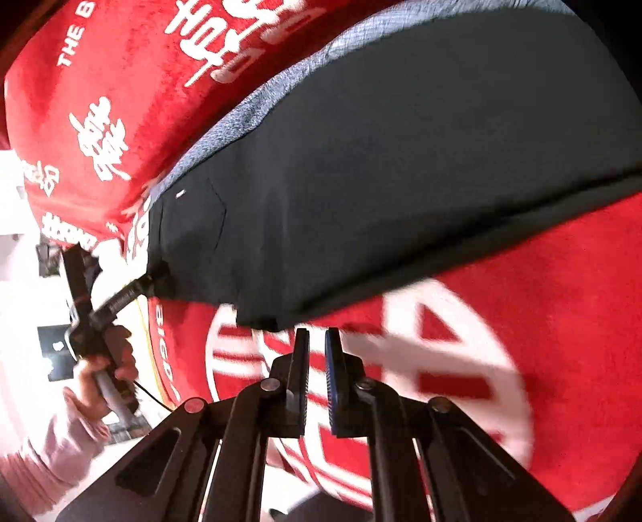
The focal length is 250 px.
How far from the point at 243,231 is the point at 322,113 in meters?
0.11

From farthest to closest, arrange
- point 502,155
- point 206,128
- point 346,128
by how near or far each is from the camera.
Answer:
point 206,128 → point 346,128 → point 502,155

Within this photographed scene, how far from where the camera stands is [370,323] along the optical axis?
127mm

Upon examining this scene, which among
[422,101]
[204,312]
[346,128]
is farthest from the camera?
[204,312]

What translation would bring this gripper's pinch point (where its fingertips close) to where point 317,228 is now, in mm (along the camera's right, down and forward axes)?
(0, -63, 13)

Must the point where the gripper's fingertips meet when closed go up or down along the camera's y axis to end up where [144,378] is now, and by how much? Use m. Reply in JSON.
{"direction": "down", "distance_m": 0.194}

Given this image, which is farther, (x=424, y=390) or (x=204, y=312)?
(x=204, y=312)

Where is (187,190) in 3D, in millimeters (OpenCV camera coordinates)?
(-165, -106, 275)

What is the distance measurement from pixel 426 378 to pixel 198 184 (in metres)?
0.30

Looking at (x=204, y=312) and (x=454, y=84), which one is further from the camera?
(x=204, y=312)

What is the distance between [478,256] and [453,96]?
0.09 meters

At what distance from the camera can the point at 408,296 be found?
11.4cm

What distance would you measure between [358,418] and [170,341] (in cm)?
34.7

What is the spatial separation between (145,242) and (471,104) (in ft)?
1.85

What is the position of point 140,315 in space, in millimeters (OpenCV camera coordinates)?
(-357, 84, 408)

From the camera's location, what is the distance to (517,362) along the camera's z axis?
80mm

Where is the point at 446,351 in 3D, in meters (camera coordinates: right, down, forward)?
(0.062, 0.037, 0.102)

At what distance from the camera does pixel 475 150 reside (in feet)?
0.29

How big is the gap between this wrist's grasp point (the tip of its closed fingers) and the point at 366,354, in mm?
27

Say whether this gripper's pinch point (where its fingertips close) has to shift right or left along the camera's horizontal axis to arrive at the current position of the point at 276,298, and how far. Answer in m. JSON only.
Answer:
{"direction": "left", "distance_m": 0.027}

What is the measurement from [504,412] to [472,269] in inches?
2.97

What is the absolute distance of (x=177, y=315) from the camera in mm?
295

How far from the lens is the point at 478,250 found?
0.09m

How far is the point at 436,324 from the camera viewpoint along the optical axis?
4.16 inches

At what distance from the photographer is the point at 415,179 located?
0.350 feet

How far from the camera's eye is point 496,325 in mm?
88

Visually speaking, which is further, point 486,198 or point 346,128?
point 346,128
